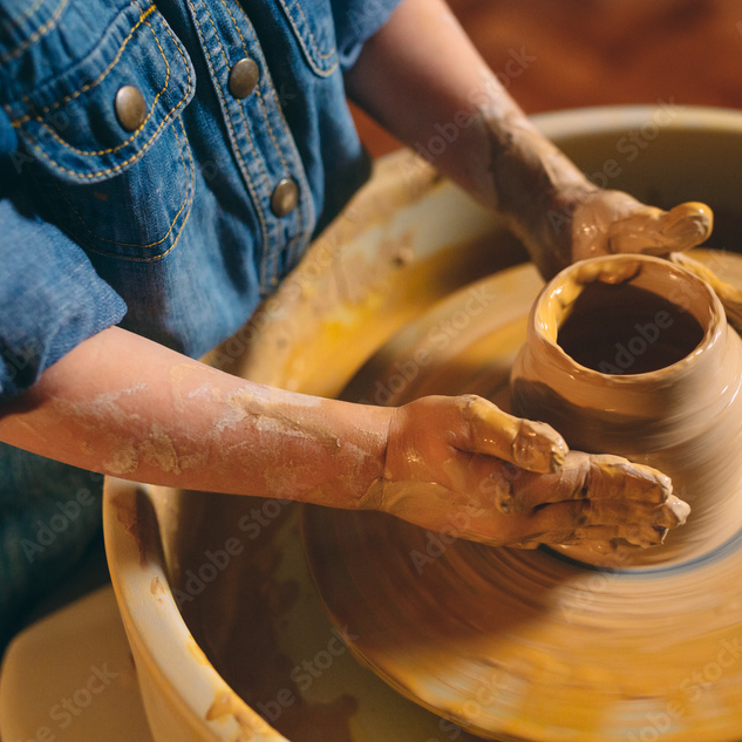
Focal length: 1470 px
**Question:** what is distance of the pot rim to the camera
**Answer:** 64.8 centimeters

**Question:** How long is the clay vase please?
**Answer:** 14.8 centimeters

